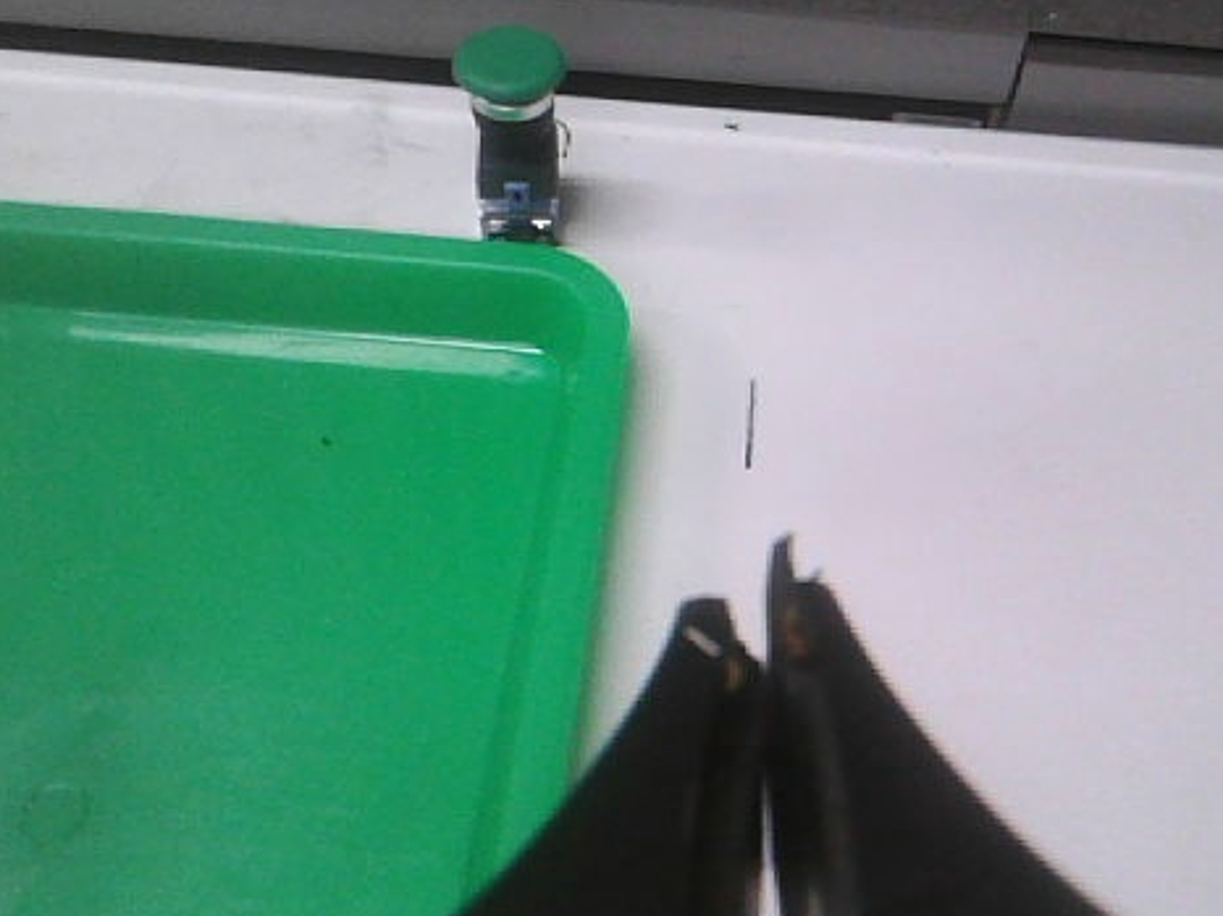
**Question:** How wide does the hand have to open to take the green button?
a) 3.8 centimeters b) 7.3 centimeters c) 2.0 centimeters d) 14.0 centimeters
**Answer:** a

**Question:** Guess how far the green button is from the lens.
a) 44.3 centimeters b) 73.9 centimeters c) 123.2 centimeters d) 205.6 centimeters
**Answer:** a

